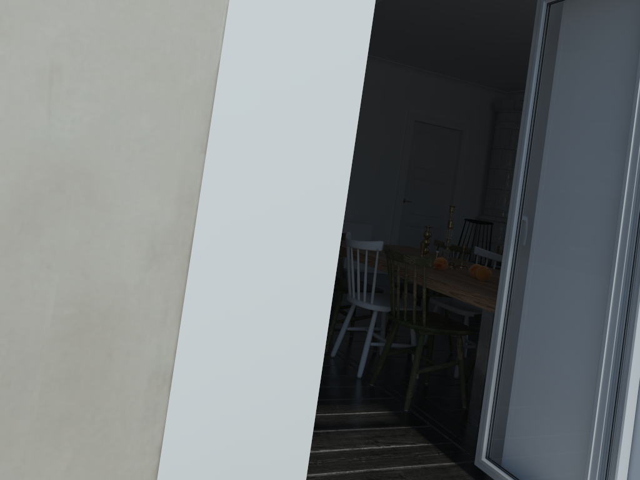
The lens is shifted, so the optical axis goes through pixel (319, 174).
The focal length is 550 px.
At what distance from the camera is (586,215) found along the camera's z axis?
50.9 feet

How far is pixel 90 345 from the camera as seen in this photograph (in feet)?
2.96

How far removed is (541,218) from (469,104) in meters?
7.95

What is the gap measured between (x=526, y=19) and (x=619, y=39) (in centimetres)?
1230

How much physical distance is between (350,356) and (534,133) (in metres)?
13.4

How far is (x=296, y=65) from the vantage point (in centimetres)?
113

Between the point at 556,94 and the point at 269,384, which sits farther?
the point at 556,94

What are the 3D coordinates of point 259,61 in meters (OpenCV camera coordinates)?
(-0.12, -0.23, 1.10)

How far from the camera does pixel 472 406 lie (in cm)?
288

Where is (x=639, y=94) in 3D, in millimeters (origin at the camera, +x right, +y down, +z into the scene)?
(1082, -272, 1863)

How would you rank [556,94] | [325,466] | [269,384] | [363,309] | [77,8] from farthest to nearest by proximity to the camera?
[556,94]
[363,309]
[325,466]
[269,384]
[77,8]

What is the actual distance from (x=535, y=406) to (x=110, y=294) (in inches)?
613

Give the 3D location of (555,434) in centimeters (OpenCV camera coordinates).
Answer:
(600, 662, 1402)

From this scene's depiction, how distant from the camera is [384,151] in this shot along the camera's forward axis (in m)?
8.13

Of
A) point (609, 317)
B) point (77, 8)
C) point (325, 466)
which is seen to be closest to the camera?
point (77, 8)

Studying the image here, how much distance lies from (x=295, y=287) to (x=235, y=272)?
0.14 meters

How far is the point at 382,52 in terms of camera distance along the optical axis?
7573 mm

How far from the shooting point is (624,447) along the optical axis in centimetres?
176

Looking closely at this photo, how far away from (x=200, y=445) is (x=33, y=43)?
2.61ft

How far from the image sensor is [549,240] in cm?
1527

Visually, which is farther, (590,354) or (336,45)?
(590,354)

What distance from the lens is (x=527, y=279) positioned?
14927 millimetres

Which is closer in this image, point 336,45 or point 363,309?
point 336,45
